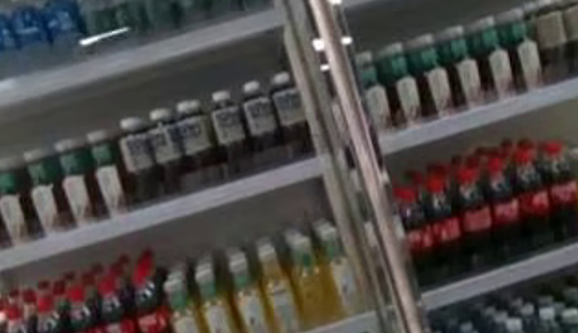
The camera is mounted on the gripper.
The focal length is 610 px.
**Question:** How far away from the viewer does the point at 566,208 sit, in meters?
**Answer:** It's about 1.37 meters away.

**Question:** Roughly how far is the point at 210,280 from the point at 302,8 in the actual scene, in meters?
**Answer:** ~0.61 meters

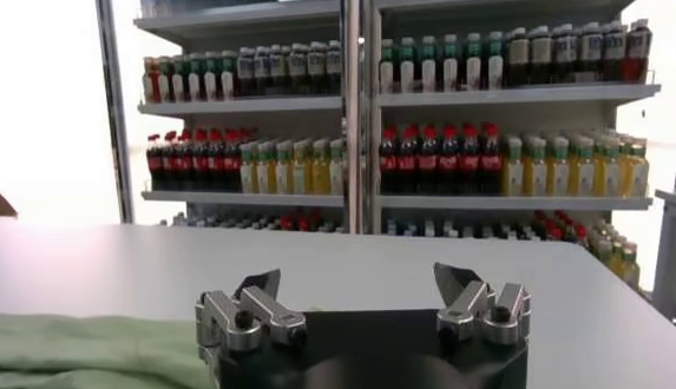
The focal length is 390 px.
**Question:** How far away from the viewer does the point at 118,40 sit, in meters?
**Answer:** It's about 2.24 meters away.

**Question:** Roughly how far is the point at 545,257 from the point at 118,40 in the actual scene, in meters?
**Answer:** ~2.48 meters

